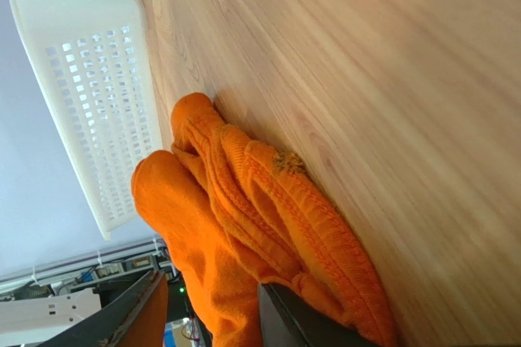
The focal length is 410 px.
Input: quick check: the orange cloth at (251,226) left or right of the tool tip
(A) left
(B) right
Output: (B) right
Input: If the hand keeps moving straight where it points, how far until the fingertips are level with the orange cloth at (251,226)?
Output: 6 millimeters
